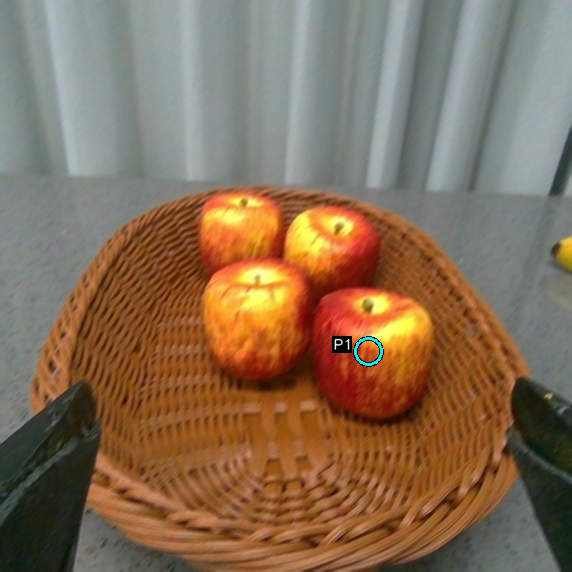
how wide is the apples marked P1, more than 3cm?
Yes.
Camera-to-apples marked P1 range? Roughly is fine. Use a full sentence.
The distance from the camera to the apples marked P1 is 25cm.
